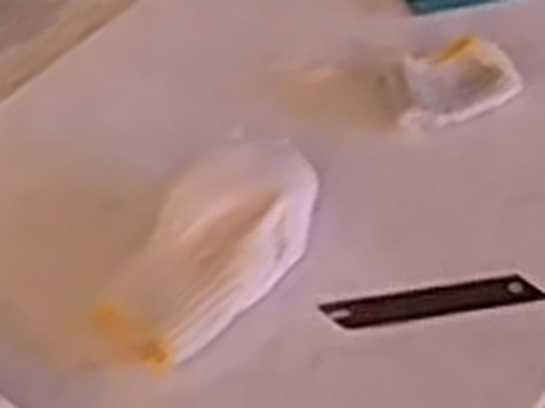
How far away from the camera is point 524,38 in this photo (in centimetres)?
87.0

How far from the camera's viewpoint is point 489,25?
86.9 centimetres

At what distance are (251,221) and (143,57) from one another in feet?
0.466

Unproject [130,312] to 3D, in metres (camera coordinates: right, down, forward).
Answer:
(-0.063, 0.048, 0.726)

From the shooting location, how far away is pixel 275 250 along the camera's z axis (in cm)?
73.7

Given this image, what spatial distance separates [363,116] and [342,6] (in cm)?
10.1

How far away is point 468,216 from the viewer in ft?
2.541

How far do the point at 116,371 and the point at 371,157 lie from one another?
17.4cm

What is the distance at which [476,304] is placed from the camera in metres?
0.750

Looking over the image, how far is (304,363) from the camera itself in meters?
0.716

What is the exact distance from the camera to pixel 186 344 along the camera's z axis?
2.289ft

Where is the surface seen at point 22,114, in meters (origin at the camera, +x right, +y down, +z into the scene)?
(-0.124, -0.045, 0.809)

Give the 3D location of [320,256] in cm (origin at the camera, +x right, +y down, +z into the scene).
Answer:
(2.2, 2.3, 74.6)

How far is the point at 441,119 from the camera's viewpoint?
0.813 metres

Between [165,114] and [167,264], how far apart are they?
0.119m

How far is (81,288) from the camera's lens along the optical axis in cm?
74.3
